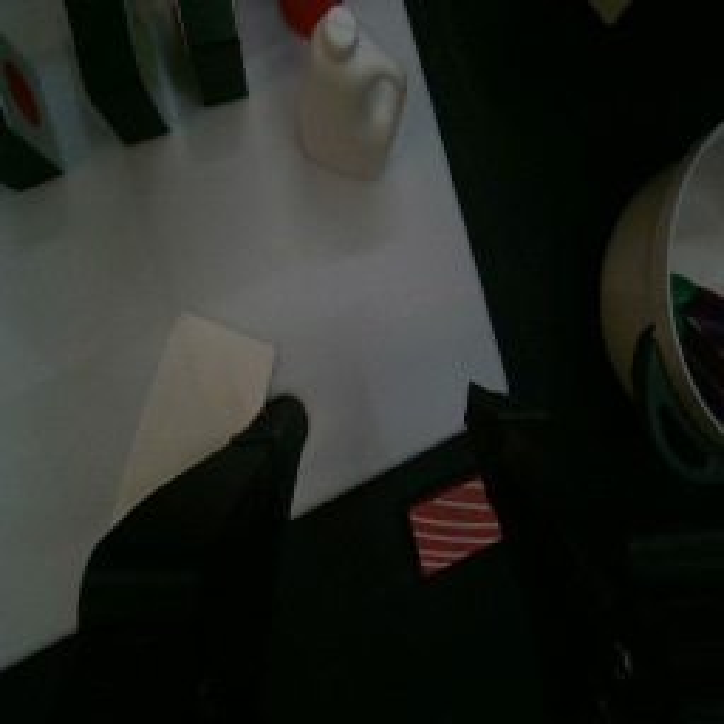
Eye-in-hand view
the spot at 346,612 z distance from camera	0.20 m
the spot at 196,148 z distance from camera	0.20 m
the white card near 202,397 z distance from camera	0.19 m
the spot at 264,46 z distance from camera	0.21 m
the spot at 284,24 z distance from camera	0.21 m
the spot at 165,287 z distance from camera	0.20 m
